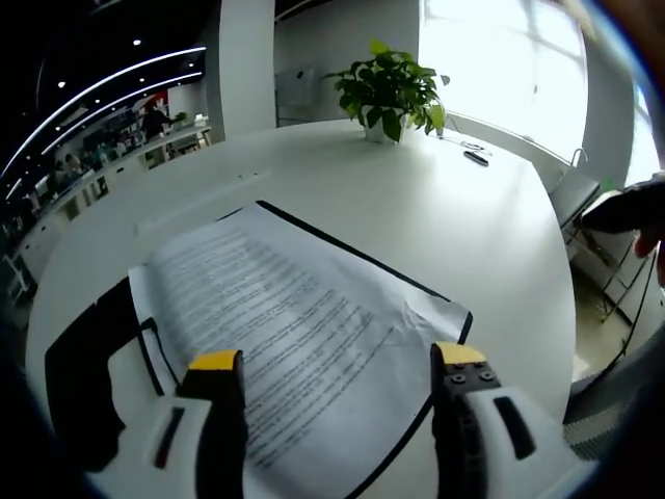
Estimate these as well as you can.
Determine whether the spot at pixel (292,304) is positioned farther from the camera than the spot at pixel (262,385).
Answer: yes
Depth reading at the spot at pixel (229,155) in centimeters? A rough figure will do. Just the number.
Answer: 57
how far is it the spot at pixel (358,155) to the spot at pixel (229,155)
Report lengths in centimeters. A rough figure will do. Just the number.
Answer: 39
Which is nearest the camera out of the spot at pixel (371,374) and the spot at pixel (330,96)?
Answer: spot at pixel (371,374)
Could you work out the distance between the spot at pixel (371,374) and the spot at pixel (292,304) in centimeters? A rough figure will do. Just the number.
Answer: 8
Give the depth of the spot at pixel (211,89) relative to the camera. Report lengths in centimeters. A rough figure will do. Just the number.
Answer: 184
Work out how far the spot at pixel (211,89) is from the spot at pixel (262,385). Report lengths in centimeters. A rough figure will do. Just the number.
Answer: 307
